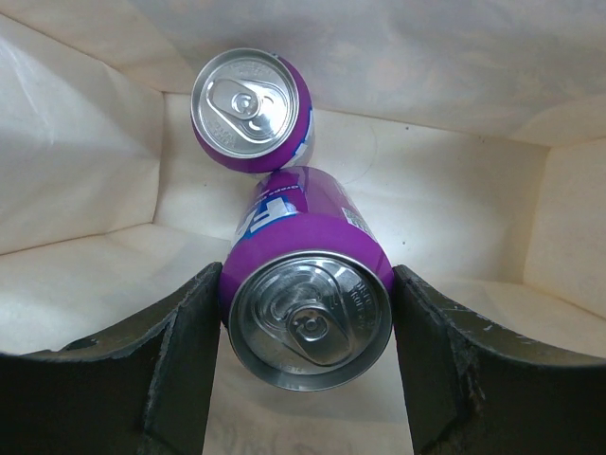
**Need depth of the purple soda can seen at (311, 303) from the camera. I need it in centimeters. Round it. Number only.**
12

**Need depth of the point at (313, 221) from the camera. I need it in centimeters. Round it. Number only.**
12

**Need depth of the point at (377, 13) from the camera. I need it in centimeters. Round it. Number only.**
17

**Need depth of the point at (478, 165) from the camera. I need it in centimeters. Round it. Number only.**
29

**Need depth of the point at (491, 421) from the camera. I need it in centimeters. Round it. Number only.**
7

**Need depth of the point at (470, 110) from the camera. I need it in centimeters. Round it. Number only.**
25

